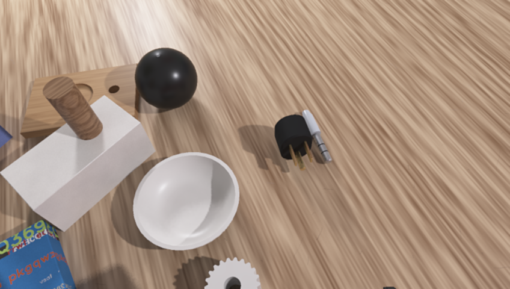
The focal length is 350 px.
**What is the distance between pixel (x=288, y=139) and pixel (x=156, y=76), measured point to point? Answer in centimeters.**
Roughly 12.5 cm.

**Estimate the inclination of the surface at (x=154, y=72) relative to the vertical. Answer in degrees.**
Roughly 55°.

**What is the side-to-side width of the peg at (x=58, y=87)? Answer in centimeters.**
Roughly 2.1 cm.

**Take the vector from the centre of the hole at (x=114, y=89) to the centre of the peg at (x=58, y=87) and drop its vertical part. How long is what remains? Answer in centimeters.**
Roughly 7.6 cm.

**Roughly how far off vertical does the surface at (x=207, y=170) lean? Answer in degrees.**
Roughly 40°.

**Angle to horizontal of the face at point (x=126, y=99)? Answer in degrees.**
Roughly 0°.

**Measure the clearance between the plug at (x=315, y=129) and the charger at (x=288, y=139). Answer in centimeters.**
Roughly 0.7 cm.

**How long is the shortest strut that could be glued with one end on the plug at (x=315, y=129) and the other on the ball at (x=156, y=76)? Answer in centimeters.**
Roughly 10.2 cm.

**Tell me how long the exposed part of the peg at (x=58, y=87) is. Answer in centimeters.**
Roughly 4.8 cm.

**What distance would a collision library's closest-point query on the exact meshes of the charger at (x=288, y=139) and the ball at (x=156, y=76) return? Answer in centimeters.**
Roughly 8.6 cm.

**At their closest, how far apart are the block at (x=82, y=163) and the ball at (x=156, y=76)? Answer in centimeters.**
Roughly 2.5 cm.

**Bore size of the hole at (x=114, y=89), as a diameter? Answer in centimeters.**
Roughly 1.1 cm.

